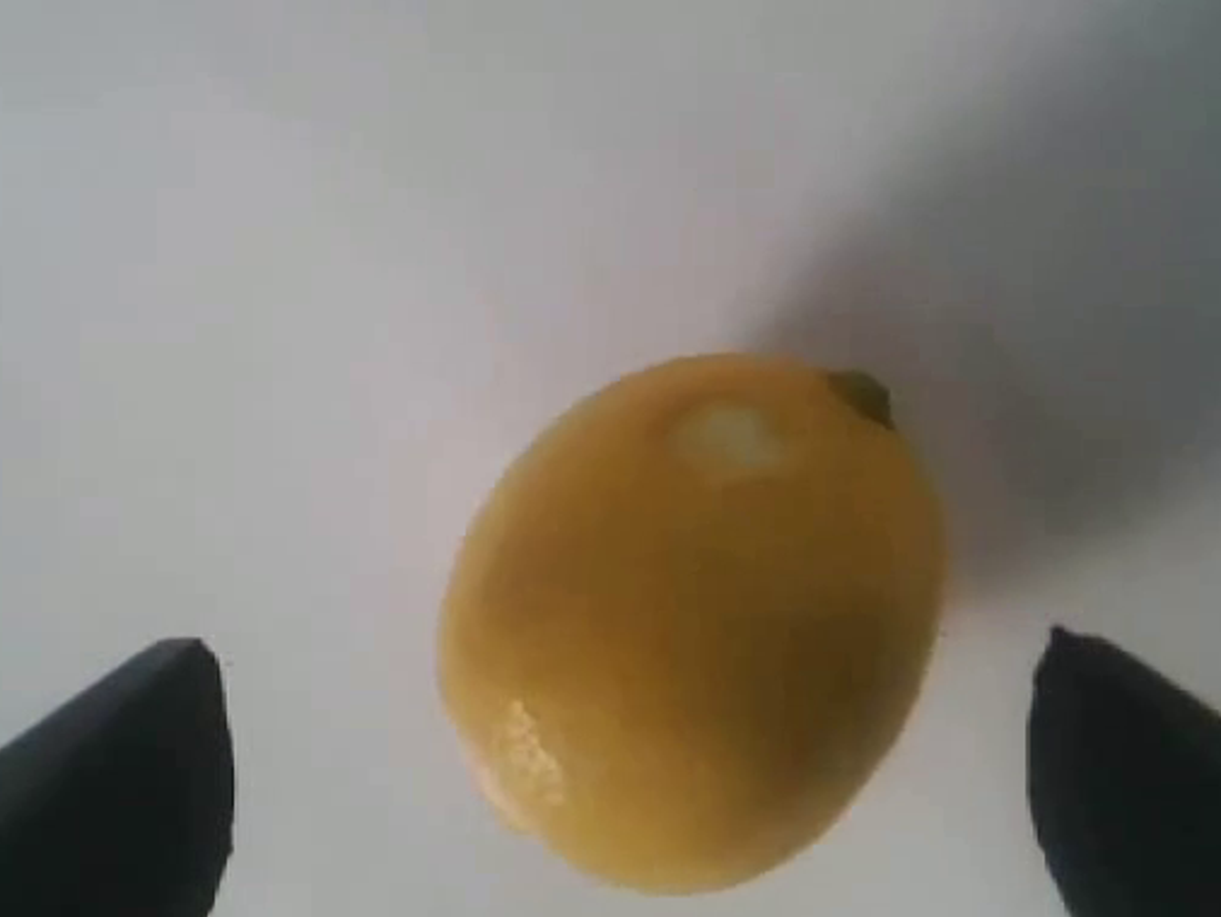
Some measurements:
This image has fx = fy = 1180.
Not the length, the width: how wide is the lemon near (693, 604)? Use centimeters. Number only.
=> 5
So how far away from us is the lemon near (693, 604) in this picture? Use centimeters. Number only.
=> 12
